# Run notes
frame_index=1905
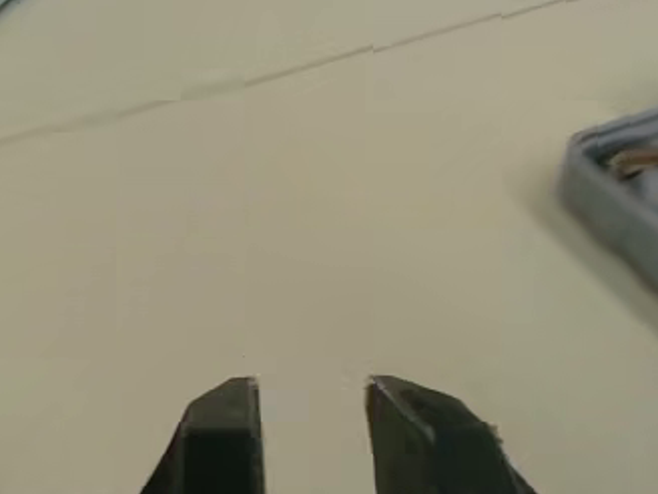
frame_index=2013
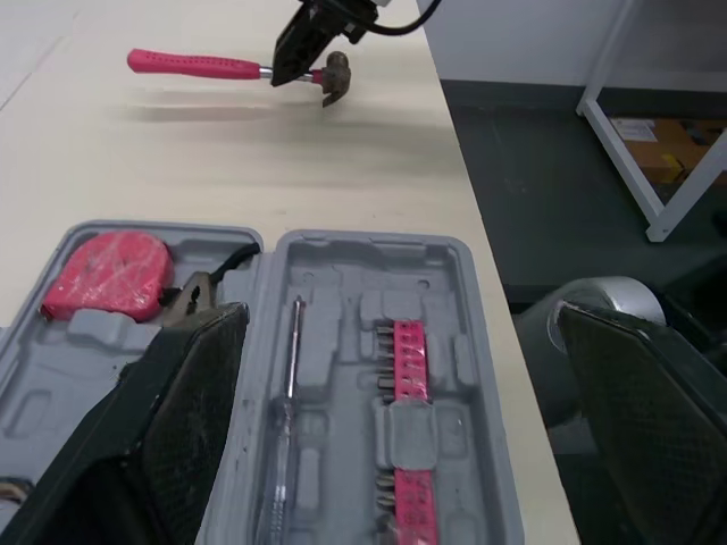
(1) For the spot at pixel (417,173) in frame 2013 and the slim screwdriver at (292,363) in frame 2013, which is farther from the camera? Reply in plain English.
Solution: Between the spot at pixel (417,173) in frame 2013 and the slim screwdriver at (292,363) in frame 2013, the greater distance from the camera belongs to the spot at pixel (417,173) in frame 2013.
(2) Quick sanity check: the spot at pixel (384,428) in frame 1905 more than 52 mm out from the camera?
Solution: yes
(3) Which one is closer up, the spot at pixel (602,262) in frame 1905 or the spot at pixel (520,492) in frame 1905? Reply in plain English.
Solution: Of the spot at pixel (602,262) in frame 1905 and the spot at pixel (520,492) in frame 1905, nearest the camera position is the spot at pixel (520,492) in frame 1905.
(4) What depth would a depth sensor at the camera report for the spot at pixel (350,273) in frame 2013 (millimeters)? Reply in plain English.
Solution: Along the camera's viewing axis, the spot at pixel (350,273) in frame 2013 is 275 mm out.
